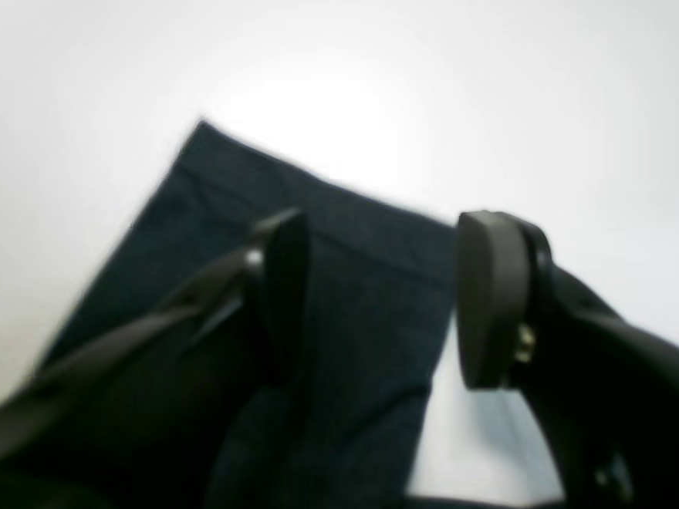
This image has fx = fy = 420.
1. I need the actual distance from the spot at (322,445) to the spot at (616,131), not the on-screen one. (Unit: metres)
0.147 m
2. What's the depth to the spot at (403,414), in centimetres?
12.6 cm
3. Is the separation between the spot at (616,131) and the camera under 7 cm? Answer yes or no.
no
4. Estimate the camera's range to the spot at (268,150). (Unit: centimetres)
15.5 cm
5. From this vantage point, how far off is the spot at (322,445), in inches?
4.9 in
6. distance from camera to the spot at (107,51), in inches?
6.9 in
